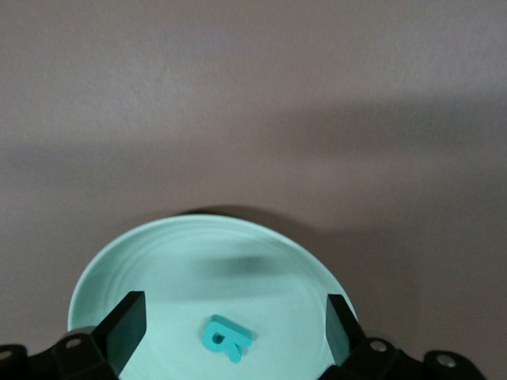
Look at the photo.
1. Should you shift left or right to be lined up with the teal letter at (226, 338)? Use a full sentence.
Measured against the claw, the teal letter at (226, 338) lies left.
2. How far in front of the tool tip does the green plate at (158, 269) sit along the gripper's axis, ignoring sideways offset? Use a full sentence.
The approach-axis offset between the TCP and the green plate at (158, 269) is 5.4 centimeters.
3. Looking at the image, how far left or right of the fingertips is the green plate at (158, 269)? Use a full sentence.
Seen from the wrist camera, the green plate at (158, 269) is offset from the fingertips by 5.9 centimeters to the left.
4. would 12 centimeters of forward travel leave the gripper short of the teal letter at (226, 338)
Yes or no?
no
